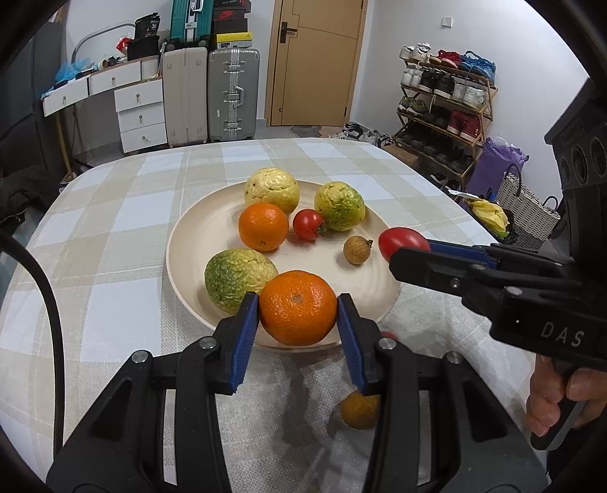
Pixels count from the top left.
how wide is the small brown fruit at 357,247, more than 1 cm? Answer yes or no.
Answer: Yes
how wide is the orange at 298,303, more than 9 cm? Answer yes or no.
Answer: No
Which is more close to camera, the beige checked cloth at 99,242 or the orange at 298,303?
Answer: The orange
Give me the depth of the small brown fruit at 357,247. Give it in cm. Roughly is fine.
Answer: 19 cm
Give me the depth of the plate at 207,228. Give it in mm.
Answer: 211 mm
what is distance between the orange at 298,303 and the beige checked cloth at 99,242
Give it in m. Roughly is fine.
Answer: 0.23 m
